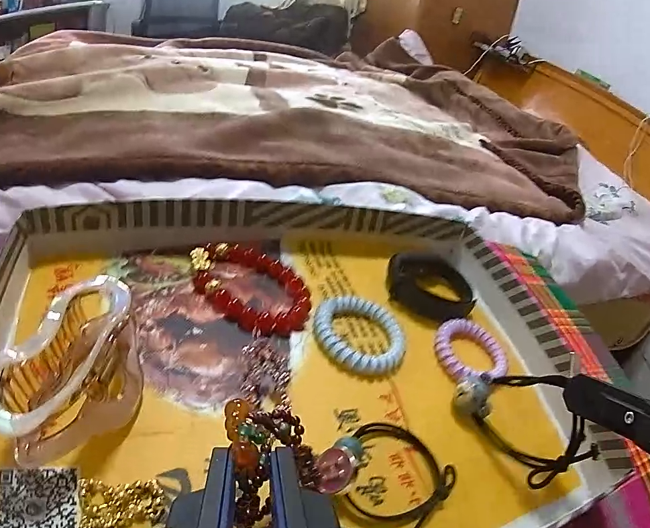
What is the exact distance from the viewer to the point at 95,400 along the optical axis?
0.132 metres

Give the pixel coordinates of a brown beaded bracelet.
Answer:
(252, 486)

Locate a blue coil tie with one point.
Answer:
[327, 334]

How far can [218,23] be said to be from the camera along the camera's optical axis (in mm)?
2072

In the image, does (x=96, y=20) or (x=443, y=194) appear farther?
(x=96, y=20)

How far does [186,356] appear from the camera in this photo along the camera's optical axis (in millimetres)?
186

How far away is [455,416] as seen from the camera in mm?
201

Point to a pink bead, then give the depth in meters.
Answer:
(336,469), 0.147 meters

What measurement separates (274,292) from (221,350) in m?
0.058

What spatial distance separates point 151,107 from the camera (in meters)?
0.636

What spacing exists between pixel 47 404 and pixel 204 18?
2.509 meters

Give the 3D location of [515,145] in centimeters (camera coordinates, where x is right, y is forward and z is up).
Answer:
(55.0, 106.9, 35.9)

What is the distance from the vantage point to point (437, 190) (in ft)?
2.097

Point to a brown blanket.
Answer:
(192, 125)

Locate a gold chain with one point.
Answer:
(119, 514)

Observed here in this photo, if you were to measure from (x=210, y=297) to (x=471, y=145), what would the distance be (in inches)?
38.16

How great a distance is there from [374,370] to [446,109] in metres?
1.403

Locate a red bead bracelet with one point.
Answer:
(252, 292)

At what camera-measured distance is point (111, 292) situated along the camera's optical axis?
0.165 metres

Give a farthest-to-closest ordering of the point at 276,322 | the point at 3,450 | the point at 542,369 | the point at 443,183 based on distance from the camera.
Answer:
the point at 443,183, the point at 542,369, the point at 276,322, the point at 3,450

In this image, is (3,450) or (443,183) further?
(443,183)

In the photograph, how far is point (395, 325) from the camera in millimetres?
233

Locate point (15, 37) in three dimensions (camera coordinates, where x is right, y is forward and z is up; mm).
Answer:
(-1545, 1532, 1373)
